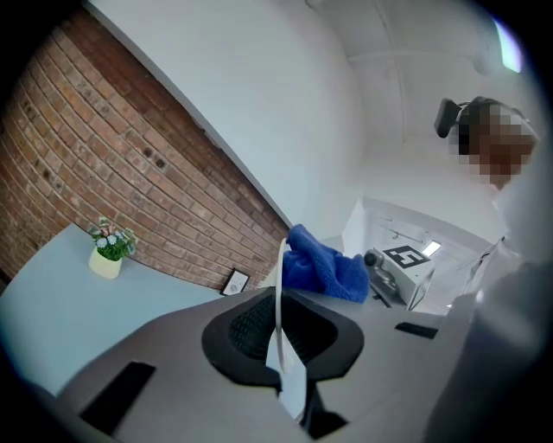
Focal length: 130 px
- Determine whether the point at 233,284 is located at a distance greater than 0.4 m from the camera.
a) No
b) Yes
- b) Yes
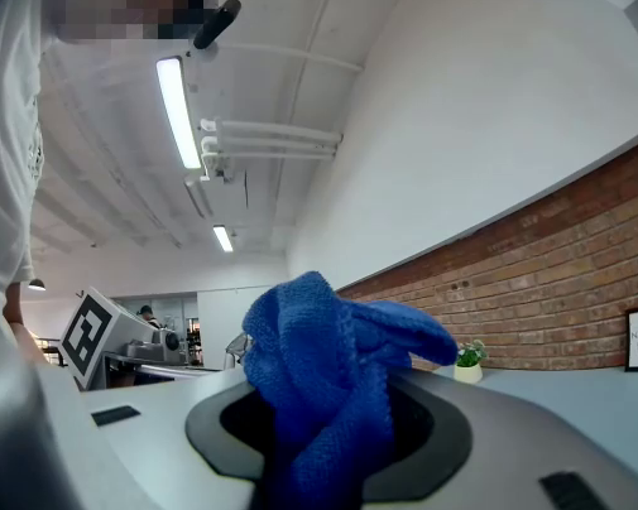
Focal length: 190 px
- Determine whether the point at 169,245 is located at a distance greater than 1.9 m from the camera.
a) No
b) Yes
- b) Yes
